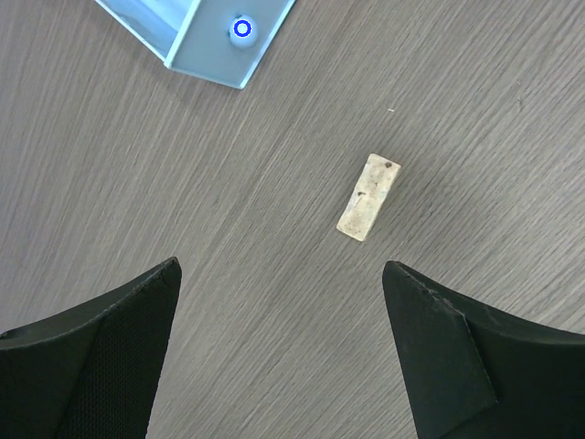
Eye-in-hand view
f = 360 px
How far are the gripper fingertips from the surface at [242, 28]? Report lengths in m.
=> The fingertips are 0.150 meters from the surface at [242, 28].
